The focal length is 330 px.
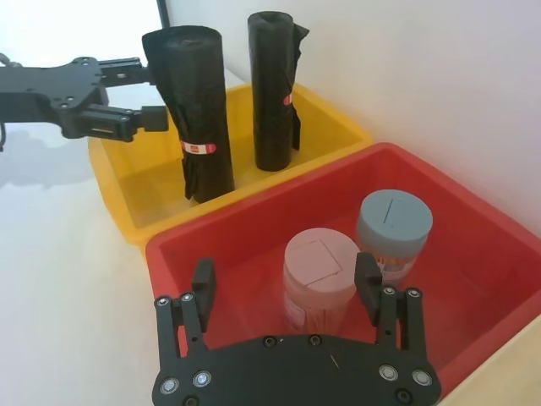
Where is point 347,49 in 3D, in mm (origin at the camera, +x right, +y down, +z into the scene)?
(82, -168, 362)

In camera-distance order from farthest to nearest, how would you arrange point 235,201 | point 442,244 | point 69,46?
point 69,46 → point 442,244 → point 235,201

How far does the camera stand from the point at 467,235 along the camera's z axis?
0.26 metres

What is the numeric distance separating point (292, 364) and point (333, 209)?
0.22 m

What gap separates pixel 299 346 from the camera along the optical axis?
0.11 meters

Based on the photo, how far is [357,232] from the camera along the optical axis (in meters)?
0.24

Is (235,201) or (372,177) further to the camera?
(372,177)

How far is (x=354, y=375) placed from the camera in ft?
0.33

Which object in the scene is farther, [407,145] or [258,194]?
[407,145]

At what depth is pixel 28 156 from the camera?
416 millimetres

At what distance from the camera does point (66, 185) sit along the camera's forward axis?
0.38 meters

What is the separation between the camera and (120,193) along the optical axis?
10.49 inches

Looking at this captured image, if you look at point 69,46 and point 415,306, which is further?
point 69,46

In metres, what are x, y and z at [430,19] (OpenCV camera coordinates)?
(0.131, -0.152, 0.272)

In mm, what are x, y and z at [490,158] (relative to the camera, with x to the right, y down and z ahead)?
(181, -37, 273)

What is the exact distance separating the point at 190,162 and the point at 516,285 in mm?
283

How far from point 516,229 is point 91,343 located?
32.6 cm

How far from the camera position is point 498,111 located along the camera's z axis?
254 millimetres

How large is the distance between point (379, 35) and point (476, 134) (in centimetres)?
13.2

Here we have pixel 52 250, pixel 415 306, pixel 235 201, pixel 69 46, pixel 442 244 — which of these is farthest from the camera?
pixel 69 46

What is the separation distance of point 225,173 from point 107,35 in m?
0.54

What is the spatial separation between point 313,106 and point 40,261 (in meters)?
0.31

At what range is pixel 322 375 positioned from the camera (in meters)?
0.10
